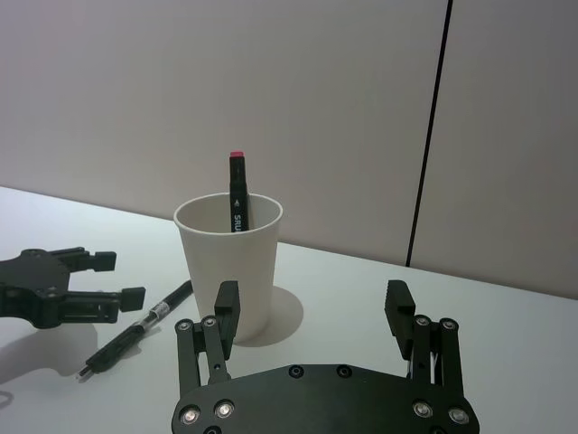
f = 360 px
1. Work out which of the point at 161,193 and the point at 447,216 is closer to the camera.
Looking at the point at 161,193 and the point at 447,216, what sits nearer the lens is the point at 447,216.
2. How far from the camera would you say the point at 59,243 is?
In camera coordinates, the point at 59,243 has a depth of 47 centimeters.
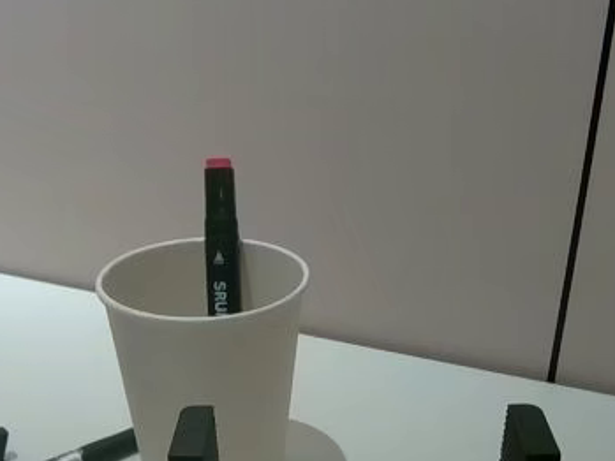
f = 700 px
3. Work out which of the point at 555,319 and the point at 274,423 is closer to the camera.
Looking at the point at 555,319 and the point at 274,423, what sits nearer the lens is the point at 274,423.
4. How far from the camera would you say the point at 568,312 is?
In camera coordinates, the point at 568,312 has a depth of 41 centimeters.
